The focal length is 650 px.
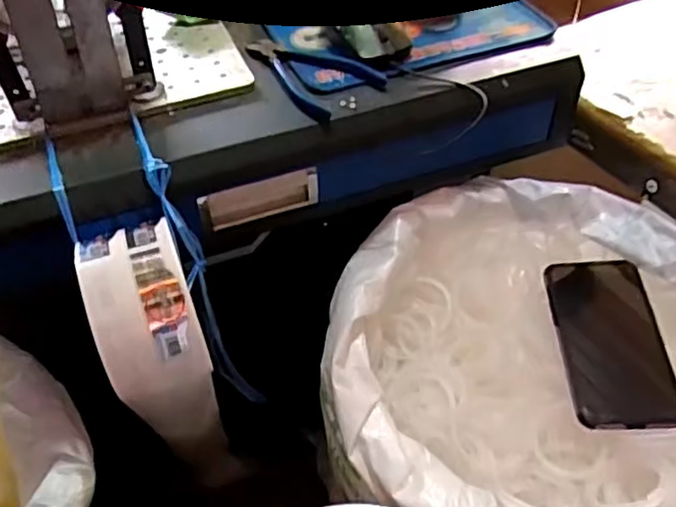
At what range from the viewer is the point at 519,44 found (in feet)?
2.06

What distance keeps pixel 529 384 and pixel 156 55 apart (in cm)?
46.0

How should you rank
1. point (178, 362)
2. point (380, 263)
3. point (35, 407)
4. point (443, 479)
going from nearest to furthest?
point (178, 362), point (443, 479), point (380, 263), point (35, 407)

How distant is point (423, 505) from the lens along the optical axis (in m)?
0.51

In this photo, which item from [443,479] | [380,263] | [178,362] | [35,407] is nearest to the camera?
[178,362]

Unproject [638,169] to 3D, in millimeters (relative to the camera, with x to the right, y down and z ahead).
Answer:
(287, -81, 644)

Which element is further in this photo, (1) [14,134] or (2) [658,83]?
(2) [658,83]

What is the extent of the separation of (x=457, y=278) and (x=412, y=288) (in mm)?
44

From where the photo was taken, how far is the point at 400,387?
0.60 meters

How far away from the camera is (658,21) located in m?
0.80

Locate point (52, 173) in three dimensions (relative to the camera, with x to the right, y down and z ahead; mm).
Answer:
(-225, -63, 500)

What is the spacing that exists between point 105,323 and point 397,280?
0.30 metres

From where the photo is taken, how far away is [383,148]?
1.861 feet

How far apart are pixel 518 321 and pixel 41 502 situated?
0.48 m

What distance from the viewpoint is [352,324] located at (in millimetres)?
566

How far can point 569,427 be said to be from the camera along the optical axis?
1.871ft

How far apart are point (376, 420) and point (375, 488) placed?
0.06m

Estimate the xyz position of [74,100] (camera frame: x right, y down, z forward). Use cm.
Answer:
(-21.8, -12.6, 52.6)

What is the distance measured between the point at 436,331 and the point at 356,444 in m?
0.16

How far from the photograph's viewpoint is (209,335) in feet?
1.92

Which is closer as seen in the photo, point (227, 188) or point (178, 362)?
point (178, 362)

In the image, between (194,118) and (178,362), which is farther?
(194,118)

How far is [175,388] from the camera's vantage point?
49.5 cm
